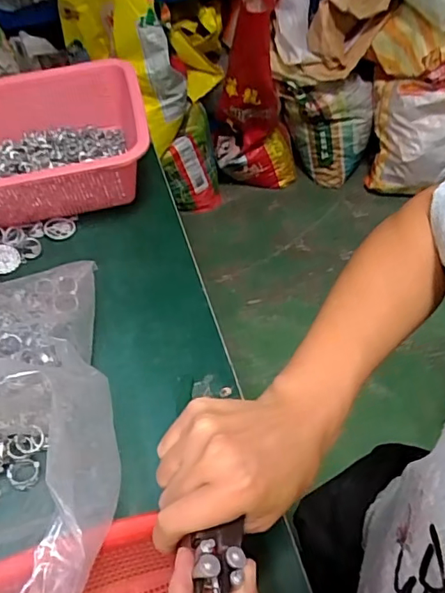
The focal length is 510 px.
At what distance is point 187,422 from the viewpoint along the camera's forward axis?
0.275 m

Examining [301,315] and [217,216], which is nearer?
[301,315]

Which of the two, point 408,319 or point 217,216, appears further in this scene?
point 217,216

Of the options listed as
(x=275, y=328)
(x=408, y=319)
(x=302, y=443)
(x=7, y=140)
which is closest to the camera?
(x=302, y=443)

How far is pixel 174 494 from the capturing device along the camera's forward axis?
25.4 cm

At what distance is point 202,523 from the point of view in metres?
0.235

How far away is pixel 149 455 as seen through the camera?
1.346ft

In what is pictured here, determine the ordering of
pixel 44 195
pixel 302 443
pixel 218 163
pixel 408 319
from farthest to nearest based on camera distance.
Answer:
pixel 218 163, pixel 44 195, pixel 408 319, pixel 302 443

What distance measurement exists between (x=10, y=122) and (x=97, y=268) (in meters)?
0.263

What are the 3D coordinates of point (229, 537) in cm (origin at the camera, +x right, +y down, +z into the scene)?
(0.3, 11.9, 23.8)

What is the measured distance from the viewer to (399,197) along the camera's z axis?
69.00 inches

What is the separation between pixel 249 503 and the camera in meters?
0.239

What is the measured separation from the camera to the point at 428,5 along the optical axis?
1479mm

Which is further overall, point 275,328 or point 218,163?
point 218,163

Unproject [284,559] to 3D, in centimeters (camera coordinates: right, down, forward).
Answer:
(4.5, 19.1, 34.7)

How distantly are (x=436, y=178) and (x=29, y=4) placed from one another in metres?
1.316

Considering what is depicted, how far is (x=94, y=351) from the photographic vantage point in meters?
0.478

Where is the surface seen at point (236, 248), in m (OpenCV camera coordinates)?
(0.046, -0.145, 1.732)

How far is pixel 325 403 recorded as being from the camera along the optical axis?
304 mm

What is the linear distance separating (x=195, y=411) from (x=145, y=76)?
4.680 ft

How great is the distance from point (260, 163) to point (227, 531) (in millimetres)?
1709

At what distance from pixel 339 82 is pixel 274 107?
0.752 feet

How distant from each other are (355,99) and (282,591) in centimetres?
171.1
